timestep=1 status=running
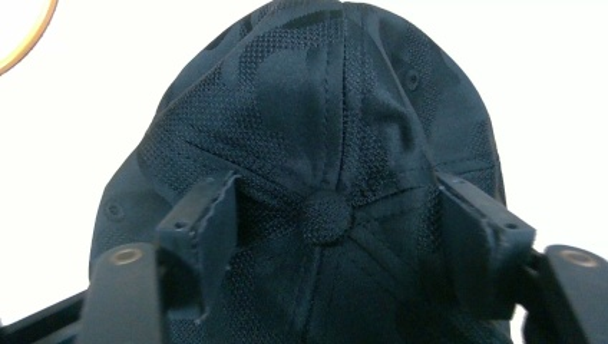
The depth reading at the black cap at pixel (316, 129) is 0.090 m.
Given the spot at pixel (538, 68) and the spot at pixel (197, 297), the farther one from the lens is the spot at pixel (538, 68).
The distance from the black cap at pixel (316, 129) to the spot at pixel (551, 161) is 0.192 m.
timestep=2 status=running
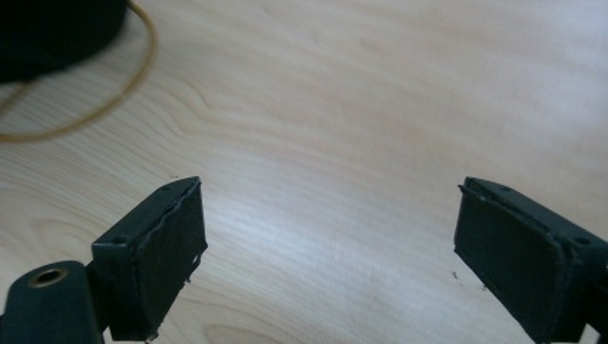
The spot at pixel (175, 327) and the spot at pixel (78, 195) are 0.104 m apart.
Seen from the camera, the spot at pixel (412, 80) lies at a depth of 0.227 m.
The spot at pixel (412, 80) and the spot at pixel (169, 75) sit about 0.180 m from each other.
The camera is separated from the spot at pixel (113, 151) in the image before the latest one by 0.196 m.
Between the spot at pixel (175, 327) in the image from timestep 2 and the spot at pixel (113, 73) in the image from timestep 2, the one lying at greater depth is the spot at pixel (113, 73) in the image from timestep 2.
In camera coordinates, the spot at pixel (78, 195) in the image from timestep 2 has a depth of 0.191 m.
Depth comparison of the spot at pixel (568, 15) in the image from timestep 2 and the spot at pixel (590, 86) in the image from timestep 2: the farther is the spot at pixel (568, 15) in the image from timestep 2.
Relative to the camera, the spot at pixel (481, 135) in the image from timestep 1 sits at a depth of 0.109 m.
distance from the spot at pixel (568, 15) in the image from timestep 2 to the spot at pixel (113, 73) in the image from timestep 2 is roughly 0.365 m
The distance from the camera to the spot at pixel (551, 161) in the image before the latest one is 0.200 m.
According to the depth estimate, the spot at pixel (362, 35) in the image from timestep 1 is 0.092 m from the camera.
